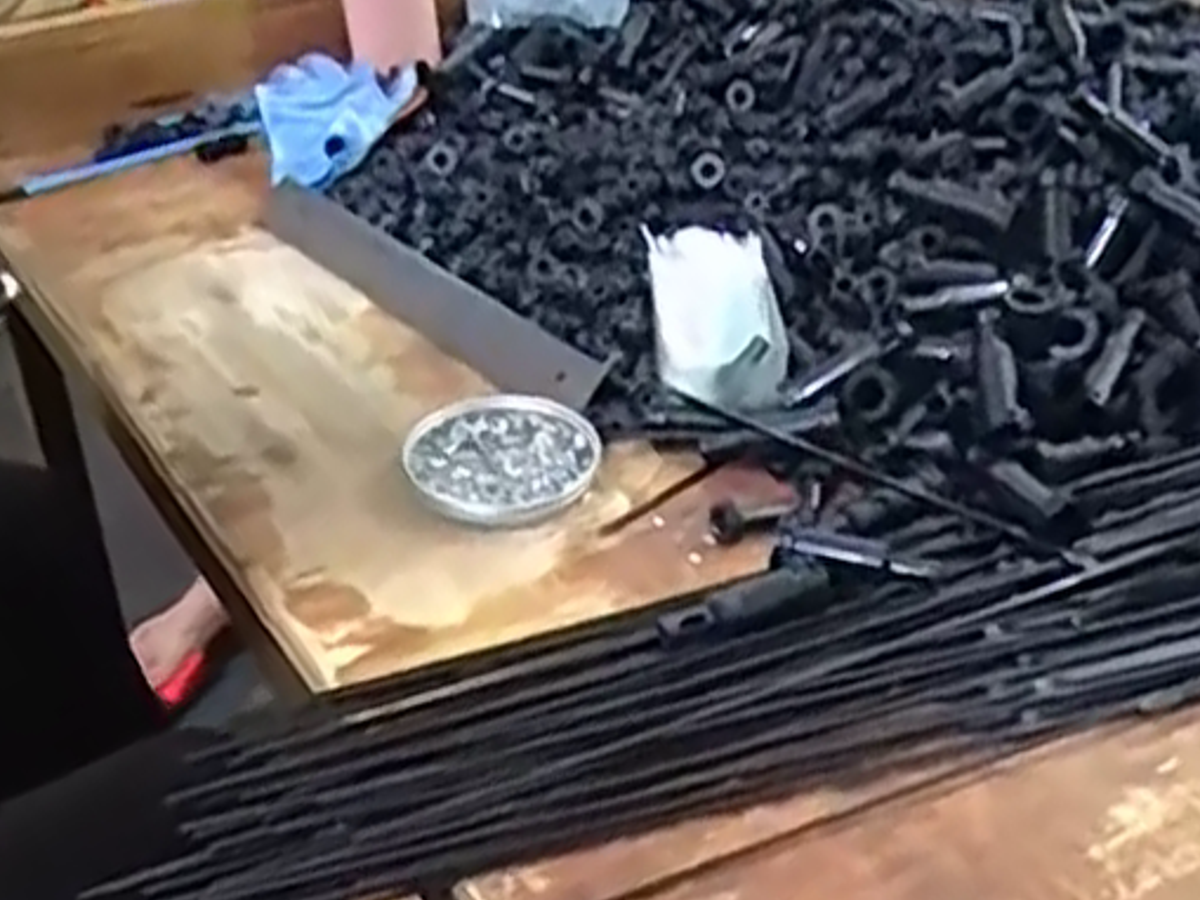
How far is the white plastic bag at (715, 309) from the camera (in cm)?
77.1
